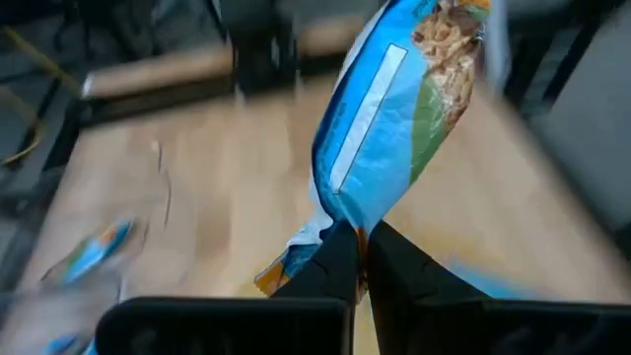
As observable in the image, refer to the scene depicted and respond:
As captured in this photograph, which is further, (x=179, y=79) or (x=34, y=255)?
(x=179, y=79)

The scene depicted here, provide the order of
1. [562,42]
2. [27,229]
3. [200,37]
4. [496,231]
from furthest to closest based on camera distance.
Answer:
[200,37], [562,42], [27,229], [496,231]

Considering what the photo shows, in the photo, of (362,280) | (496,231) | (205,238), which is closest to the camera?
(362,280)

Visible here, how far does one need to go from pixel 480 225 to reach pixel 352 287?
367 mm

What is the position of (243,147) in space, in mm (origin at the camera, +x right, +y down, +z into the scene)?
(-119, -53, 505)

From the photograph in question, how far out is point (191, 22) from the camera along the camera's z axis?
2.567 meters

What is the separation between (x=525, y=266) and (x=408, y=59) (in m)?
0.343

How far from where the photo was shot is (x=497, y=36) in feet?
1.652

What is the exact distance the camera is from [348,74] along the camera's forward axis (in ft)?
0.327

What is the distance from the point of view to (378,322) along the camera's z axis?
7.2 cm

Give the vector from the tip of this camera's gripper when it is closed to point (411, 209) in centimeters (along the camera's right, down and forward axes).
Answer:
(10.7, 1.7, 29.1)

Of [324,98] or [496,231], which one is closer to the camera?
[496,231]

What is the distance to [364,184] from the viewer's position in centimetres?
9.7

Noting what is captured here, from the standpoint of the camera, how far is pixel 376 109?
9.6 centimetres

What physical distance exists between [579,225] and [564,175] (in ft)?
0.235

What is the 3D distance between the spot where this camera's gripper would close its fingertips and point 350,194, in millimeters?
19

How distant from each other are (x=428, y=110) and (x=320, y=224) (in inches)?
1.91

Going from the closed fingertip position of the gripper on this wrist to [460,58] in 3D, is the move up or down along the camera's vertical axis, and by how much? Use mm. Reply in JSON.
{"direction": "up", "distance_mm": 56}

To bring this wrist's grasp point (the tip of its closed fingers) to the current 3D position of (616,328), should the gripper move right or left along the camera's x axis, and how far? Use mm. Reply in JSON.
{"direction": "right", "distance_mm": 22}

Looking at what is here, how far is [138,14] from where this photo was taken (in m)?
2.760

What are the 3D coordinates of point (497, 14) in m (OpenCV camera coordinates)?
(0.283, -0.262, 0.498)

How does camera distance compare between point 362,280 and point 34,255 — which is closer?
point 362,280

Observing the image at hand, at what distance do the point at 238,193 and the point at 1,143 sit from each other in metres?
2.482

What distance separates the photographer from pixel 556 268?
33.8 centimetres

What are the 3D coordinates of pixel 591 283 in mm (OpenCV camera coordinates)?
(282, 106, 326)

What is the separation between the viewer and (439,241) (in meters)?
0.371
